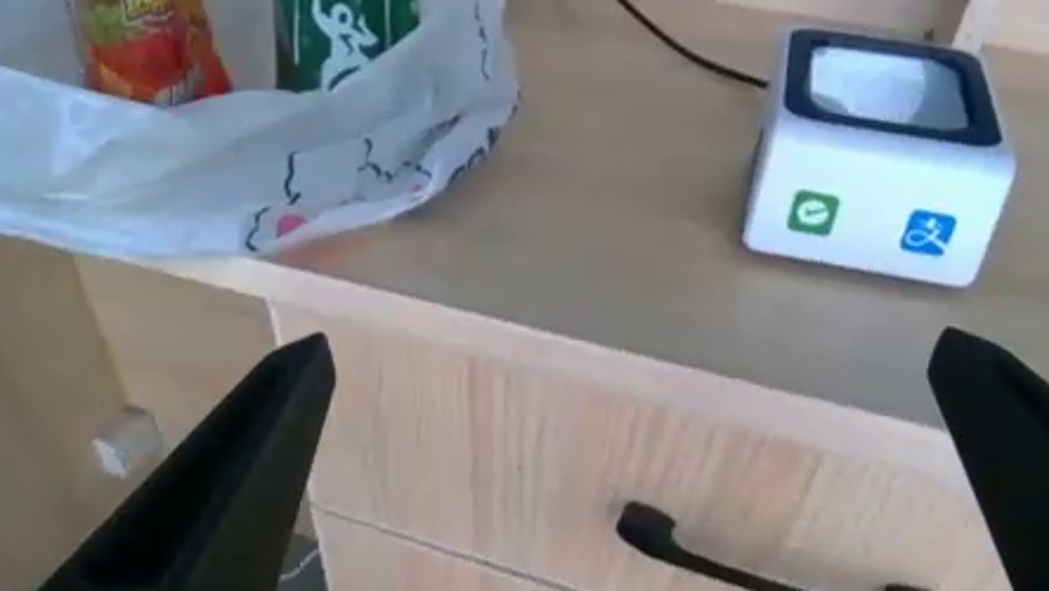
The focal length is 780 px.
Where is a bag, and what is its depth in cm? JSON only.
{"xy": [183, 126], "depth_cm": 22.4}
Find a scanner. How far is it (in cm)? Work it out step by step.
Pixel: (882, 164)
Edge pixels: (762, 133), (1014, 178)
Apparent span = sqrt((1014 - 762)**2 + (178 - 133)**2) = 256 px
Real span ~ 9.6 cm
Depth = focal length * real span / apparent span = 780 * 9.6 / 256 = 29.2 cm
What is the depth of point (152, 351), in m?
1.159
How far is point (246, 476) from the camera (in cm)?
9.1
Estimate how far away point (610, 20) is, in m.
0.561
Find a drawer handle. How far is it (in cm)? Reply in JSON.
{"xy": [776, 582], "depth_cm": 30.4}
